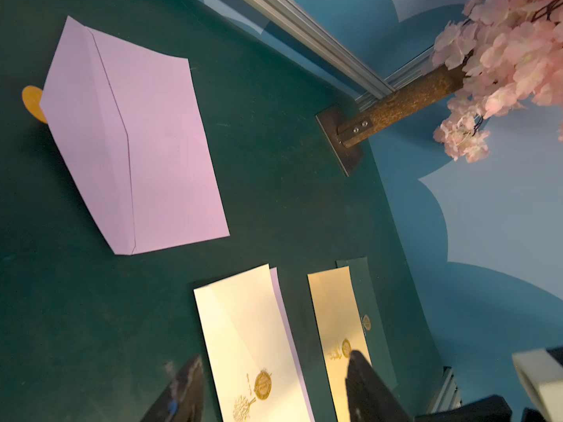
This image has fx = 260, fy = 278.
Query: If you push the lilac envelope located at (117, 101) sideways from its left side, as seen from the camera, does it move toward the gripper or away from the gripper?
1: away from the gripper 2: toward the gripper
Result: 2
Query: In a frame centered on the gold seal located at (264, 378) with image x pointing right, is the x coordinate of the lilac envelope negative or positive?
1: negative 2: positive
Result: 1
